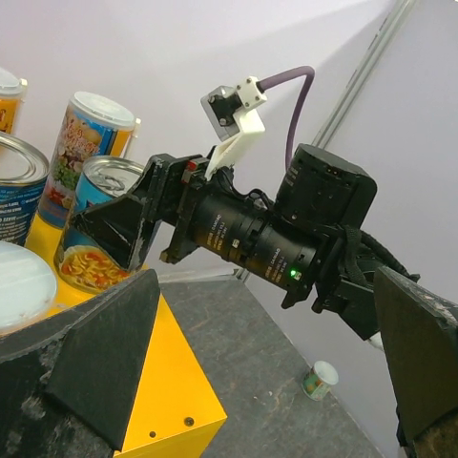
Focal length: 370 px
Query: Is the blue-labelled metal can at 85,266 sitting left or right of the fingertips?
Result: Left.
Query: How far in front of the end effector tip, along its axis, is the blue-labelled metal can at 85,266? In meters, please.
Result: 0.115 meters.
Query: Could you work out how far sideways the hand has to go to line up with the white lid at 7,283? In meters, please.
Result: Left by 0.153 meters.
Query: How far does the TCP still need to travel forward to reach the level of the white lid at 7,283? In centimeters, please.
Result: 3.5 centimeters.
